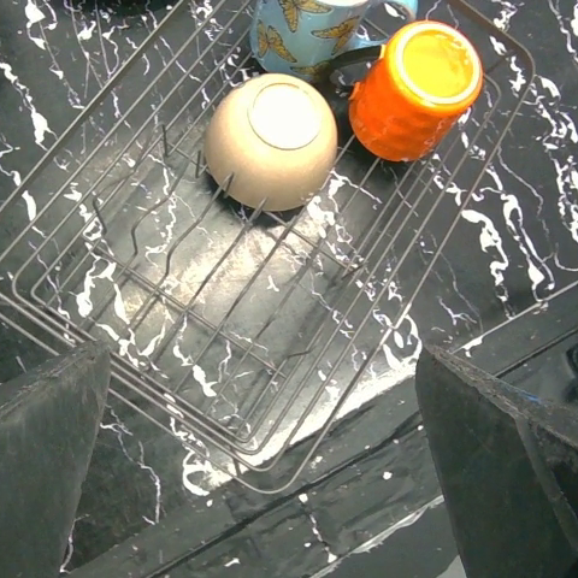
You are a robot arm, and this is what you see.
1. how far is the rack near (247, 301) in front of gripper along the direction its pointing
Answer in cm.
Around 20.6 cm.
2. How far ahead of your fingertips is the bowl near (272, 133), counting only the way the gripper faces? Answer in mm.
Around 264 mm.
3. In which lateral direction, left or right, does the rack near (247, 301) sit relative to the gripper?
Left.
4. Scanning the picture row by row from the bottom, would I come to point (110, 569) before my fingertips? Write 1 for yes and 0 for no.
1.
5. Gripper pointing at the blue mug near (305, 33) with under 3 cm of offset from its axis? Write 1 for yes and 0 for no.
0
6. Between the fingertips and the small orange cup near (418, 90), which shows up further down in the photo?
The fingertips.
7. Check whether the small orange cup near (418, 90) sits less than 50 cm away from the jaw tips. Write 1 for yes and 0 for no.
1
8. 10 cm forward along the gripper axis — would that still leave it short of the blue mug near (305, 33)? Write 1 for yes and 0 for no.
1
